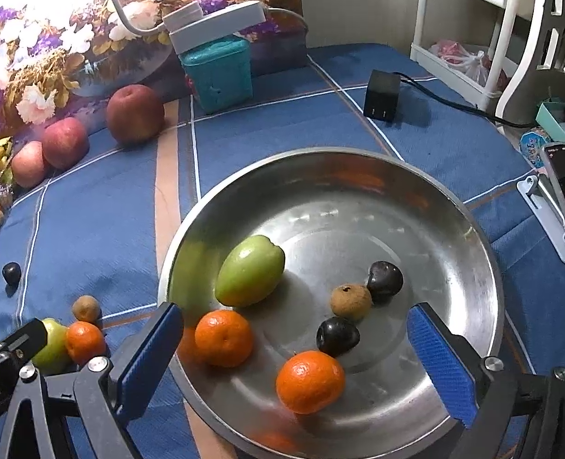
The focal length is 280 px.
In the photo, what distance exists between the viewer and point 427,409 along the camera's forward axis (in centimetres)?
12.9

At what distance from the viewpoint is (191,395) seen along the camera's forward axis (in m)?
0.134

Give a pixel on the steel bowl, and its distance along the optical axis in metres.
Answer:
(454, 204), 0.188 metres

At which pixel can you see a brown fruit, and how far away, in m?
[351,301], 0.167 m

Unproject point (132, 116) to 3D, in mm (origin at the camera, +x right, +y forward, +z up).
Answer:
(-178, 278, 132)

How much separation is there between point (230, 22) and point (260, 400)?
0.370m

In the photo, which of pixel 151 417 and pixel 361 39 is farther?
pixel 361 39

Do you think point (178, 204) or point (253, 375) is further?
point (178, 204)

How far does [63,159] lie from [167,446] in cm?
36.8

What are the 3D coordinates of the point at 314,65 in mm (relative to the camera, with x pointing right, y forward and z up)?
(50, 392, 262)

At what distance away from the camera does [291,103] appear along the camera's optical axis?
33.0 cm

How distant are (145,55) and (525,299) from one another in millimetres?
525

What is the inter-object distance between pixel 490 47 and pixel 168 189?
2.733 ft

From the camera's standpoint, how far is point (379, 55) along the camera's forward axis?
41.5cm

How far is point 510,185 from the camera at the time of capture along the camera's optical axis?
0.235 m

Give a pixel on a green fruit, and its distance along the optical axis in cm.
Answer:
(249, 271), 17.3 cm

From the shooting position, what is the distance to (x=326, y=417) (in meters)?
0.146

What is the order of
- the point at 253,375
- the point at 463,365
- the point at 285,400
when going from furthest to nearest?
the point at 253,375, the point at 285,400, the point at 463,365

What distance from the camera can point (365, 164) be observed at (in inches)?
8.83

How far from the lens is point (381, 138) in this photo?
0.281 m

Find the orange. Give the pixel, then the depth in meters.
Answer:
(310, 381), 0.132 meters
